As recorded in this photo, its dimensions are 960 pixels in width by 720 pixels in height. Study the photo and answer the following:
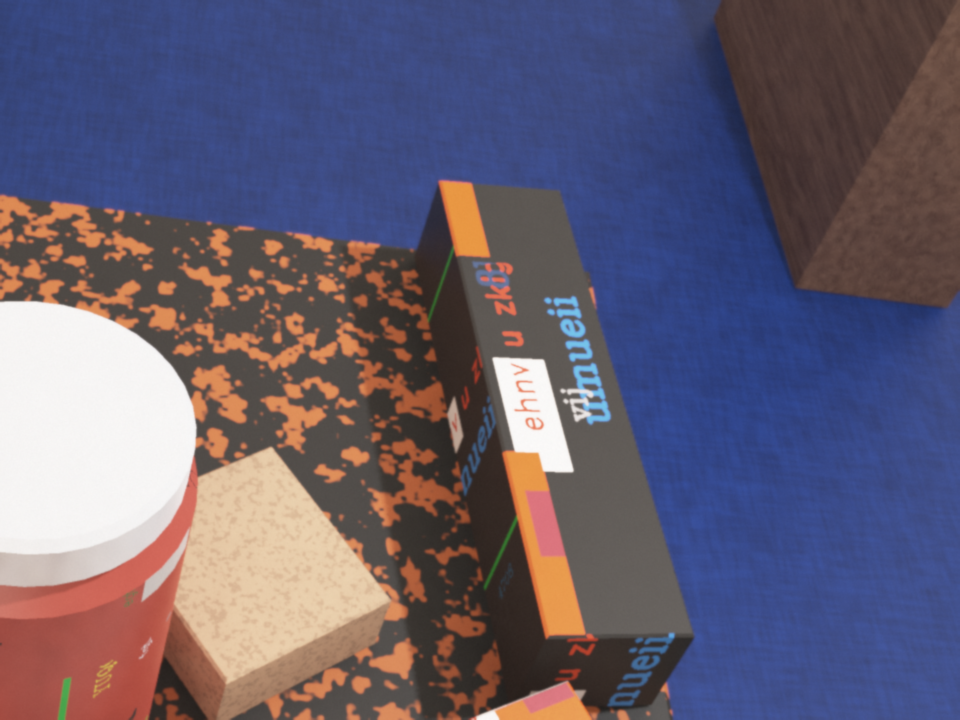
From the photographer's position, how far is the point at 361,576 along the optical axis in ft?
1.498

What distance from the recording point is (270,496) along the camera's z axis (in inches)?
18.39

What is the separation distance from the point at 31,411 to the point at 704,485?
1.258 metres

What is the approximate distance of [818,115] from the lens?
1768 millimetres

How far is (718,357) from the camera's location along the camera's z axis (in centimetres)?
167.5

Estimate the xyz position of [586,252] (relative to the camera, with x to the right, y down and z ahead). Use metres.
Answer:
(0.113, -0.114, 1.732)

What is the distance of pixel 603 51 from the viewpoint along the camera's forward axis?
1.993m

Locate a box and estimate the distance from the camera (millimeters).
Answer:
[265, 590], 445 millimeters

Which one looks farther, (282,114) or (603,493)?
(282,114)

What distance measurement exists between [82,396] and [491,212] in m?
0.239

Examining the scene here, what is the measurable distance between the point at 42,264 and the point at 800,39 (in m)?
1.431

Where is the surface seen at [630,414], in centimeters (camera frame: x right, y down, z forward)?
(14.6, 5.3, 158.7)

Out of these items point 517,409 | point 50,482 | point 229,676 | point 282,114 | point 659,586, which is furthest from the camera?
point 282,114

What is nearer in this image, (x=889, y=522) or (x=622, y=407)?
(x=622, y=407)

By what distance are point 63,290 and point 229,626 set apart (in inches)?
5.94

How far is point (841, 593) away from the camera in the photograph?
4.929 ft

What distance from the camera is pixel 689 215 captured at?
1.820 m

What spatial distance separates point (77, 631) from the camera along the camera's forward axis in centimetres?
33.3
